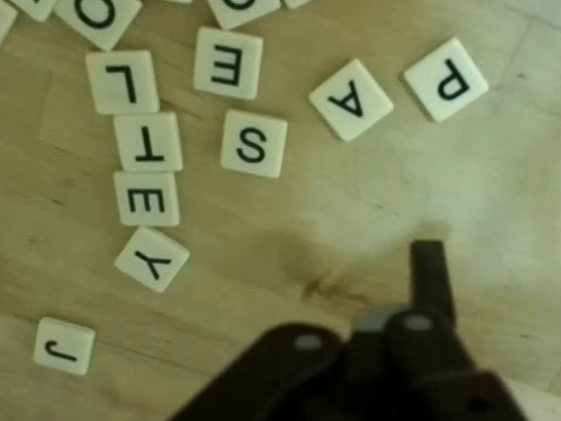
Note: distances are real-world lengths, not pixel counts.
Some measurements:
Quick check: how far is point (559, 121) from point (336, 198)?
73 mm
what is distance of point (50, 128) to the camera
242 mm
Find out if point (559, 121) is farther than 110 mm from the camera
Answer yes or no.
yes
